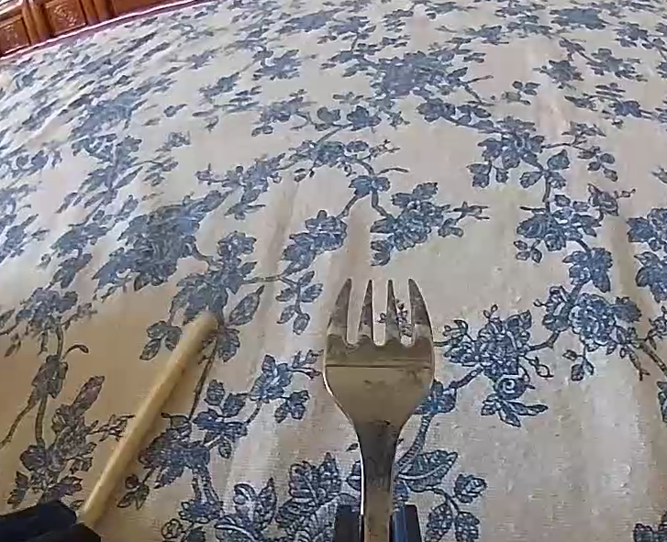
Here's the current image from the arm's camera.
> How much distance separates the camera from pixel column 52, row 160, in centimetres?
Approx. 36.0 cm.
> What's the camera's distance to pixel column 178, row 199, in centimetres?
Approx. 28.1 cm.
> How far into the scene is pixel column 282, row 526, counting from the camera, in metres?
Approx. 0.144 m.
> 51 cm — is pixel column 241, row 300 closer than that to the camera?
Yep.
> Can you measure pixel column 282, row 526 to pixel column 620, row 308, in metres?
Approx. 0.133 m.
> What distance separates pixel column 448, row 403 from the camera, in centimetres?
Approx. 16.5 cm.
